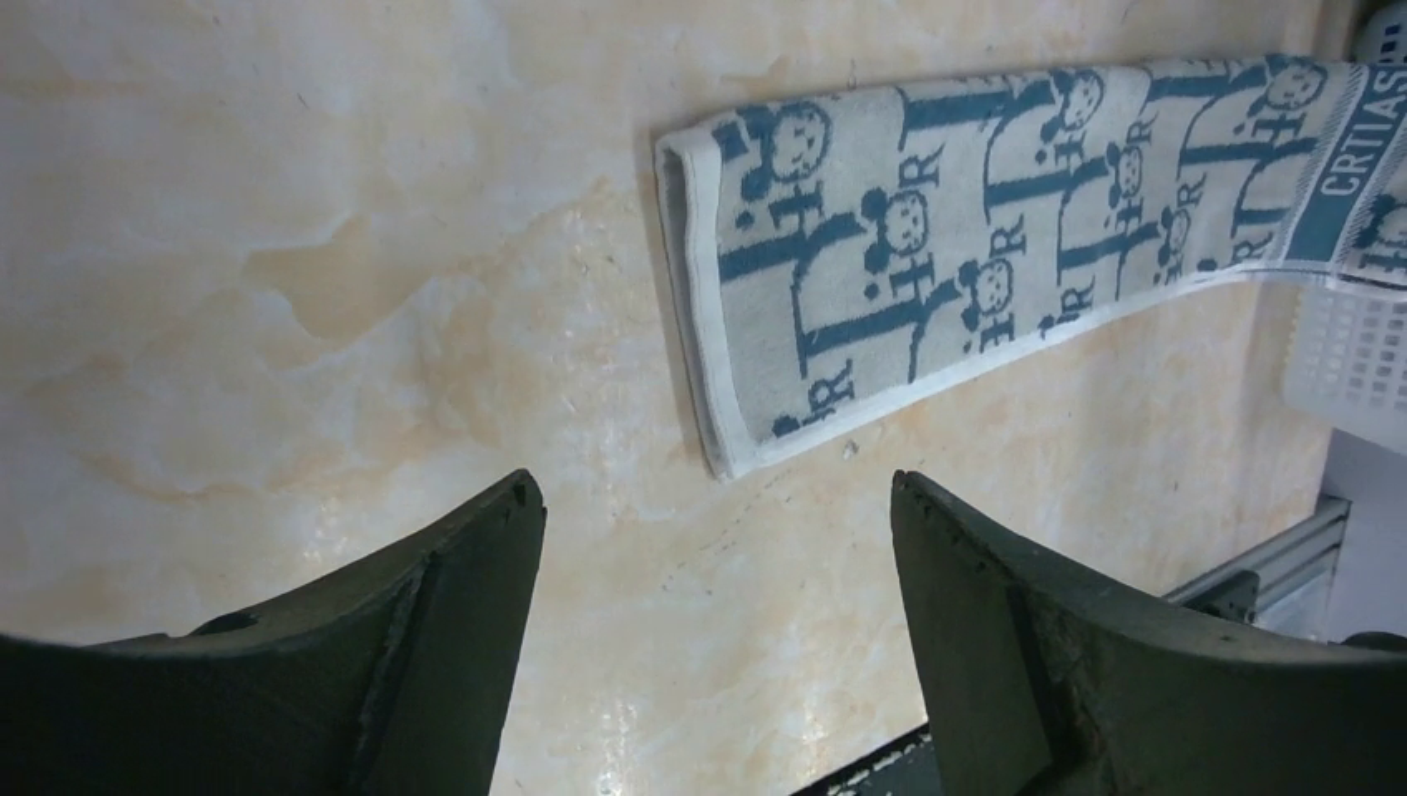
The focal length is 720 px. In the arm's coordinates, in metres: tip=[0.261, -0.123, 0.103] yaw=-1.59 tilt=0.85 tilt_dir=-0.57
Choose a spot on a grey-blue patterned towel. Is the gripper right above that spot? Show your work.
Grey-blue patterned towel: pixel (921, 224)
Spot straight below the gripper: (562, 414)
Offset right in the image ≈ 0.149 m
Offset up in the image ≈ 0.064 m
Image right, in the arm's axes = (cos(yaw), sin(yaw)) = (cos(-1.59), sin(-1.59)) = (-0.019, -1.000)
Image up, in the arm's axes = (-sin(yaw), cos(yaw)) = (1.000, -0.019)
Move = offset right * image right + offset up * image up = 0.149 * (-0.019, -1.000) + 0.064 * (1.000, -0.019) = (0.061, -0.150) m
Target = tip + move = (0.261, -0.123) + (0.061, -0.150) = (0.322, -0.273) m
Distance to move = sqrt(0.061^2 + (-0.150)^2) = 0.162 m
Lined up (within 0.02 m)? 0.162 >= 0.02, so no
